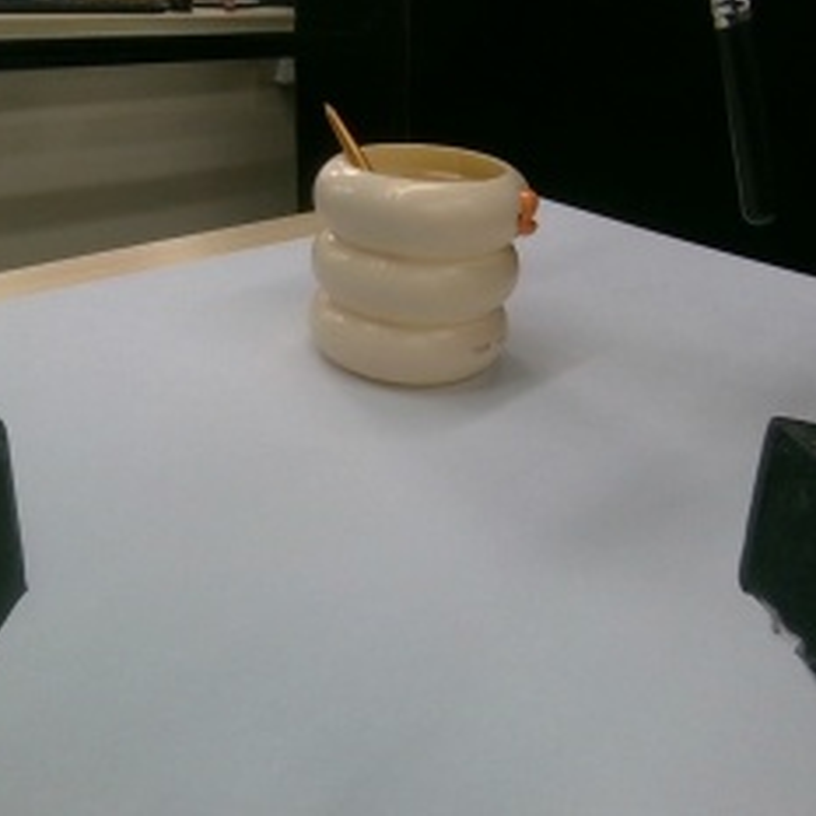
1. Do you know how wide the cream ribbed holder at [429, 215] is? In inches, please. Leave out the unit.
3.8
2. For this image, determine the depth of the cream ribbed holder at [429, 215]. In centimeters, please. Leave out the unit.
32.6
